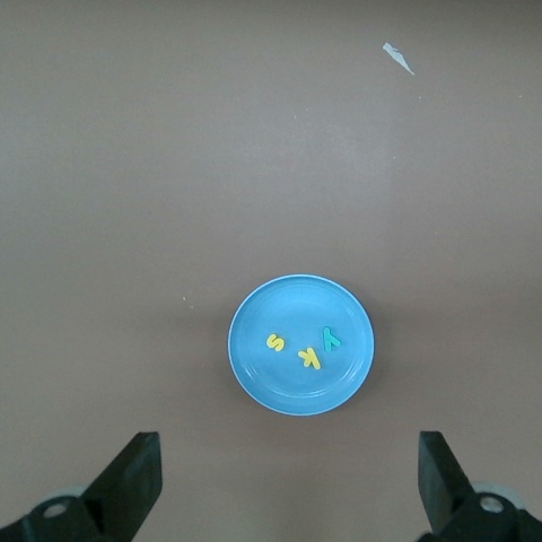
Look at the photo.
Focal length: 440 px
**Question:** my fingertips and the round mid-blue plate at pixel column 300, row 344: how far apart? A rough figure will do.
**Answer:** Something like 45 cm.

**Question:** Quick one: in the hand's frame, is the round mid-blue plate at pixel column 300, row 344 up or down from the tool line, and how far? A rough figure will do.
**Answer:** You'd move 7 cm down.

